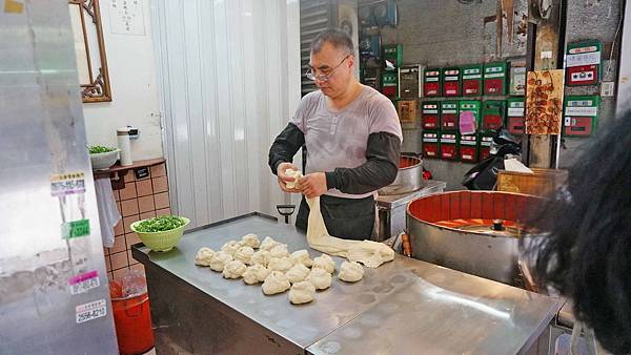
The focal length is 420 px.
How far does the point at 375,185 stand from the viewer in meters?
1.80

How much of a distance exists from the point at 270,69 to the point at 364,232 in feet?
6.56

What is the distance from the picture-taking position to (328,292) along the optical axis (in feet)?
4.17

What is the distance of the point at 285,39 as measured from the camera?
3.52 metres

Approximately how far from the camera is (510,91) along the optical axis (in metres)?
3.86

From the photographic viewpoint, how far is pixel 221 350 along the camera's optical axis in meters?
1.31

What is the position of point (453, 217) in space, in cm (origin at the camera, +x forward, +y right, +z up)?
(182, 61, -18)

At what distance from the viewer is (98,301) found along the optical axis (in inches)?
78.1

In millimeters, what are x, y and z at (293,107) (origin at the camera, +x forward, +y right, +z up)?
(3615, -188, 609)

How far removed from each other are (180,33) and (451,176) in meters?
3.00

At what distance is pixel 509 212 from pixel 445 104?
2767mm

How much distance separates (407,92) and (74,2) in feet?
10.5

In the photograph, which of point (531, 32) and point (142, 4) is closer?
point (531, 32)

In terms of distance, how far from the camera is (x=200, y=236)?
1823 millimetres

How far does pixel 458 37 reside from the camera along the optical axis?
417cm

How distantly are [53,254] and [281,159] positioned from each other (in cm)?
111

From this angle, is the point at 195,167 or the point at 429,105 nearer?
the point at 195,167

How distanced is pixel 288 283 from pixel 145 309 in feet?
5.33

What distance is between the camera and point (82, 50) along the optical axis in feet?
8.46

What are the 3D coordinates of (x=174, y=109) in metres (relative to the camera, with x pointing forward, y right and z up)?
(3.08, -1.05, 0.50)

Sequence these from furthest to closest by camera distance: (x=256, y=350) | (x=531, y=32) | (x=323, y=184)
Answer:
(x=531, y=32)
(x=323, y=184)
(x=256, y=350)

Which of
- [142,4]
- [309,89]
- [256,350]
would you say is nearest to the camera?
[256,350]

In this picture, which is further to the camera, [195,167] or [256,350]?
[195,167]
